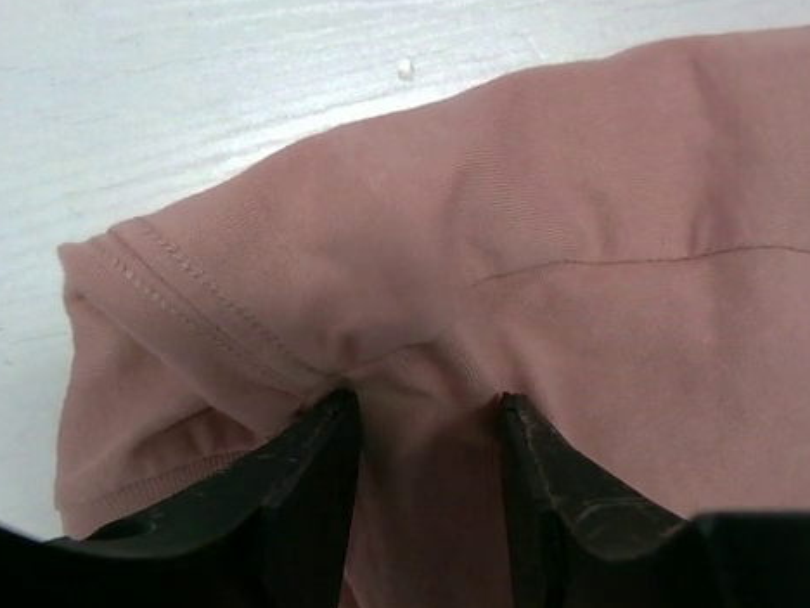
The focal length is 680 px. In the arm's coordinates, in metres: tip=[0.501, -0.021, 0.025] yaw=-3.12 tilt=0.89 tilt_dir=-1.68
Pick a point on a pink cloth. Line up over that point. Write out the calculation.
Pink cloth: pixel (732, 248)
Going straight down, the gripper lands at: (427, 408)
Gap right in the picture: about 0.069 m
Gap up in the picture: about 0.037 m
Picture right, in the arm's axes = (cos(yaw), sin(yaw)) = (cos(-3.12), sin(-3.12)) = (-1.000, -0.022)
Picture up, in the arm's axes = (-sin(yaw), cos(yaw)) = (0.022, -1.000)
Move = gap right * picture right + gap up * picture up = 0.069 * (-1.000, -0.022) + 0.037 * (0.022, -1.000) = (-0.068, -0.039) m
New position = tip + move = (0.501, -0.021) + (-0.068, -0.039) = (0.433, -0.060) m
Length of the move = sqrt((-0.068)^2 + (-0.039)^2) = 0.078 m
Lined up to begin with (within 0.02 m)? 0.078 >= 0.02, so no
